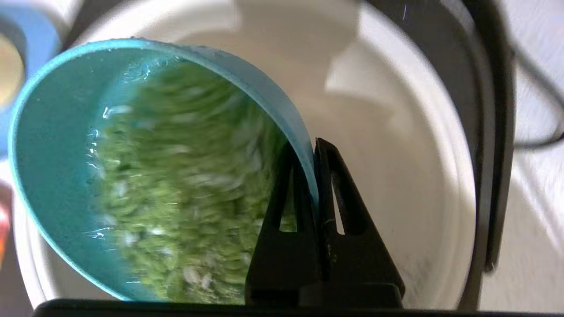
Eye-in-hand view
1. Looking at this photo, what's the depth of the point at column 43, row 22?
34.8 centimetres
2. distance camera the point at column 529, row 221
28.3 centimetres
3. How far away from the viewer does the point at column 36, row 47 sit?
34.0 centimetres
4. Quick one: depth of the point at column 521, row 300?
28.2 centimetres
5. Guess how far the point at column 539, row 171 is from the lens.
28.3 centimetres
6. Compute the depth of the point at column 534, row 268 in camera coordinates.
28.1 centimetres
